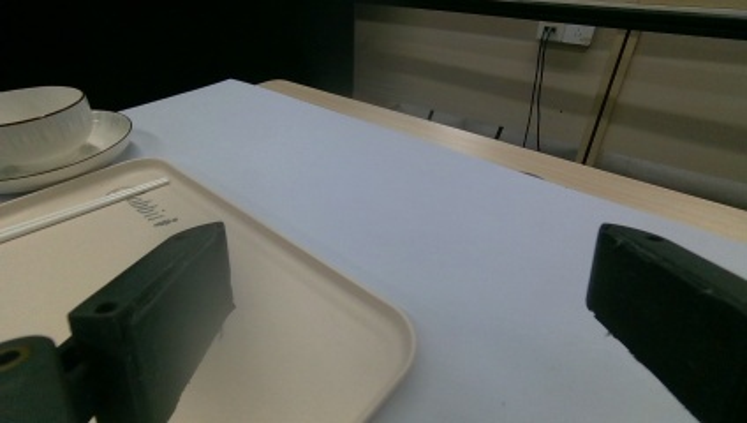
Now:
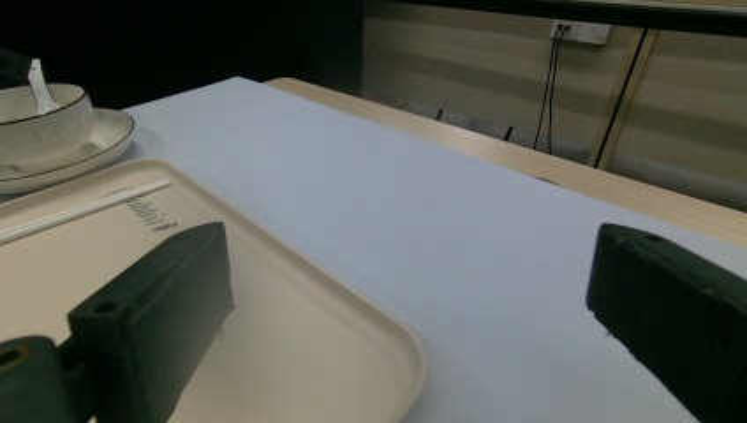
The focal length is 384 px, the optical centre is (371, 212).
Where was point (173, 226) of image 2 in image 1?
[174, 221]
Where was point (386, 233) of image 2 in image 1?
[378, 225]
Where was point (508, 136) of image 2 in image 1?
[498, 135]
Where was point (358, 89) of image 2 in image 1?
[350, 90]
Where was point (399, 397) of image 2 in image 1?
[390, 371]
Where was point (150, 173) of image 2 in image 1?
[149, 172]
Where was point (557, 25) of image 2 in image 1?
[543, 27]
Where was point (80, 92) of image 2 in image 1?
[78, 94]
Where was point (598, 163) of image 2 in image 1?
[585, 159]
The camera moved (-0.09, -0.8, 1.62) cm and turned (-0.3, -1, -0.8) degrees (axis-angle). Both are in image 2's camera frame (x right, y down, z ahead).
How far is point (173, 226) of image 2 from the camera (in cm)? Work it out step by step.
Same point in image 1: (174, 221)
Lens distortion: small
Corrected for the turn = (174, 221) rotated by (0.3, 1, 0.8) degrees = (182, 216)
Disparity in y = 216 - 226 = -10 px
Pixels from centre = 216 - 212 = 4 px
Depth = (focal length * move down - pixels from centre * move ahead) / disparity = (384 * (-0.8) - 4 * 1.62) / (-10) = (-307.2 - 6.48) / (-10) = -313.68 / (-10) = 31.4 cm
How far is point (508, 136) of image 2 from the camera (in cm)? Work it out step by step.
Same point in image 1: (498, 135)
Lens distortion: small
Corrected for the turn = (498, 135) rotated by (0.3, 1, 0.8) degrees = (507, 134)
Disparity in y = 134 - 136 = -2 px, too small to triangulate
Depth: about 150.8 cm
